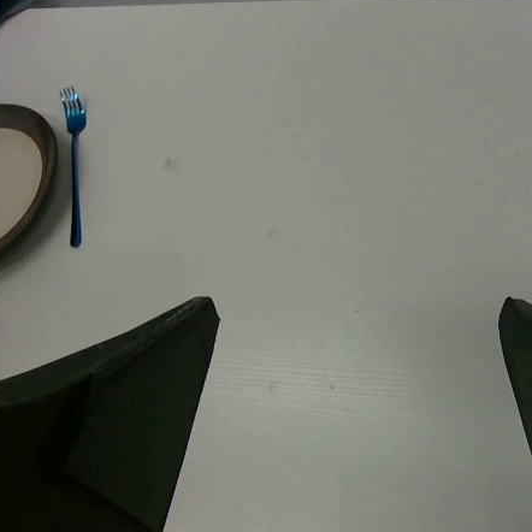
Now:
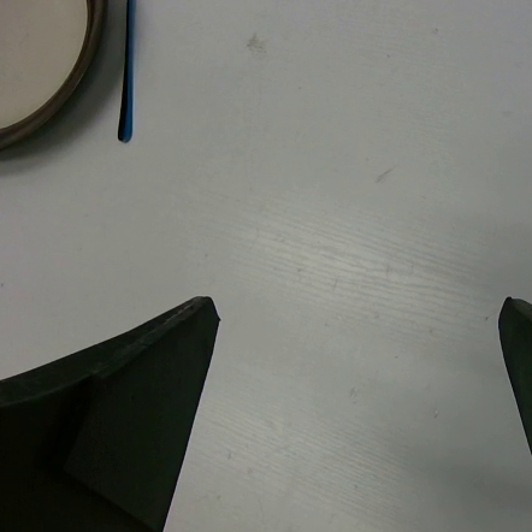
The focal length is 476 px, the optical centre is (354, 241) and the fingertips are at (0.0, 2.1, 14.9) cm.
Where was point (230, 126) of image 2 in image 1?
[157, 221]
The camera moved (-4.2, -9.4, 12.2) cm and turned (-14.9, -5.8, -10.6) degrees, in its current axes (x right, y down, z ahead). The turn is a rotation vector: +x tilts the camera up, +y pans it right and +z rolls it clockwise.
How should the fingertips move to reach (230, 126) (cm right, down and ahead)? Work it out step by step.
In image 1: (157, 221)
Lens distortion: small
With the camera's turn undone = (157, 221) rotated by (14.9, 5.8, 10.6) degrees = (221, 63)
Disparity in y = 63 − 126 = -63 px
Pixels from centre = 63 − 241 = -178 px
Depth = (focal length × move down − pixels from centre × move ahead) ÷ disparity = (476 × (-9.4) − (-178) × 12.2) ÷ (-63) = (-4474.4 − (-2171.6)) ÷ (-63) = -2302.8 ÷ (-63) = 36.6 cm
Right of the camera = (x − centre x) × depth ÷ focal length = (230 − 354) × 36.6 ÷ 476 = -9.5 cm
Down from the camera = (y − centre y) × depth ÷ focal length = (126 − 241) × 36.6 ÷ 476 = -8.8 cm
Offset = (right, down, depth) − fingertips = (-9.5, -8.8, 36.6) − (0.0, 2.1, 14.9) = (-9.5, -10.9, 21.7) cm
Between the fingers? no
